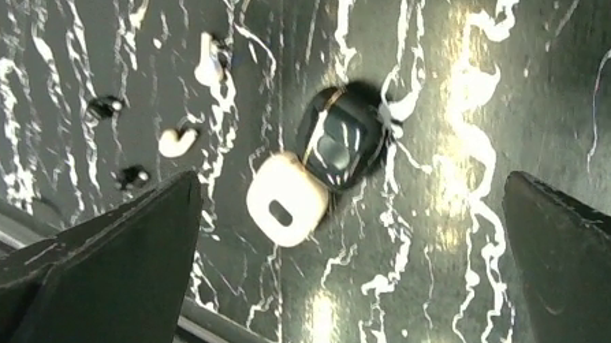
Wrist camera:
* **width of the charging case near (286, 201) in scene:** 4.6 cm
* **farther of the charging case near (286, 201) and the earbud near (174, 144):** the earbud
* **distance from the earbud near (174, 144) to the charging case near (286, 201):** 11.5 cm
